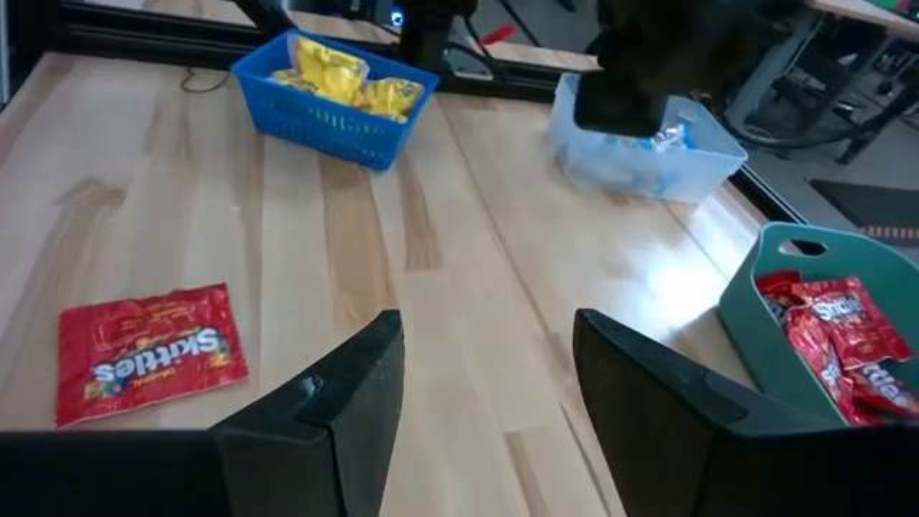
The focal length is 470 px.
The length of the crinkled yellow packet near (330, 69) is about 6.0 centimeters.
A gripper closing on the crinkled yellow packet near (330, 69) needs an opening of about 4.0 centimeters.
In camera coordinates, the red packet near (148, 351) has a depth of 24.6 centimeters.
